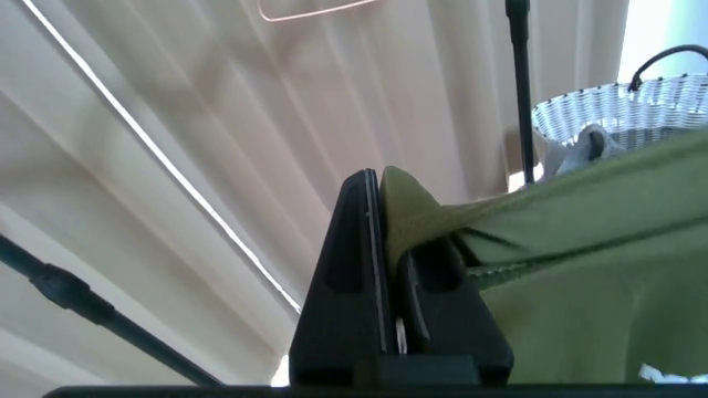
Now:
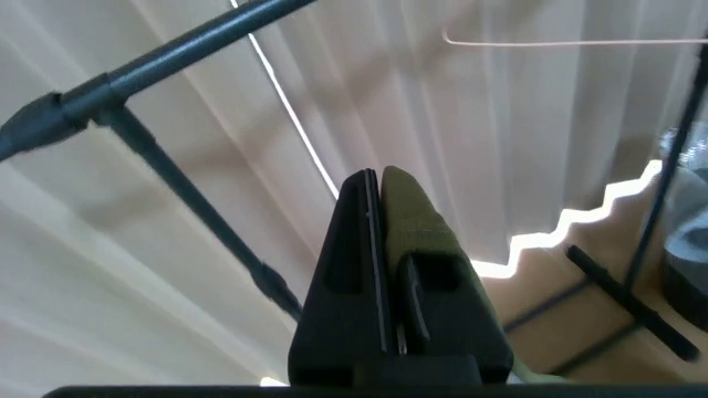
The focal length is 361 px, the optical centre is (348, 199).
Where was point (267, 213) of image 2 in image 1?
[127, 233]
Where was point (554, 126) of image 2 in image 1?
[434, 117]
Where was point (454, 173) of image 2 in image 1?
[340, 172]
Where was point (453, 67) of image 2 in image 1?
[306, 60]
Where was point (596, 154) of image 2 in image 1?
[486, 143]
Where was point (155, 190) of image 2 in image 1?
out of view
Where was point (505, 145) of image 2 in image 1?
[387, 139]
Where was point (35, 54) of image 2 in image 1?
out of view
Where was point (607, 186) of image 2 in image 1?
[507, 175]
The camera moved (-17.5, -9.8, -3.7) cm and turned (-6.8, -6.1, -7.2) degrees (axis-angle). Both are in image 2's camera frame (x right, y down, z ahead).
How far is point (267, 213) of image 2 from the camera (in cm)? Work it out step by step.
Match in image 1: (127, 233)
Lens distortion: small
Without the rotation = (127, 233) rotated by (6.8, 6.1, 7.2) degrees = (177, 165)
Parallax in x = 177 - 267 = -90 px
Pixels from centre = 177 - 348 = -171 px
Depth = (focal length × move right - pixels from centre × move ahead) / parallax = (361 × (-17.5) - (-171) × (-3.7)) / (-90) = (-6317.5 - 632.7) / (-90) = -6950.2 / (-90) = 77.2 cm
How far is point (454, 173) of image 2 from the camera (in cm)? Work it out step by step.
Match in image 1: (340, 172)
Lens distortion: small
Without the rotation = (340, 172) rotated by (6.8, 6.1, 7.2) degrees = (385, 130)
Parallax in x = 385 - 454 = -69 px
Pixels from centre = 385 - 348 = 37 px
Depth = (focal length × move right - pixels from centre × move ahead) / parallax = (361 × (-17.5) - 37 × (-3.7)) / (-69) = (-6317.5 - (-136.9)) / (-69) = -6180.6 / (-69) = 89.6 cm
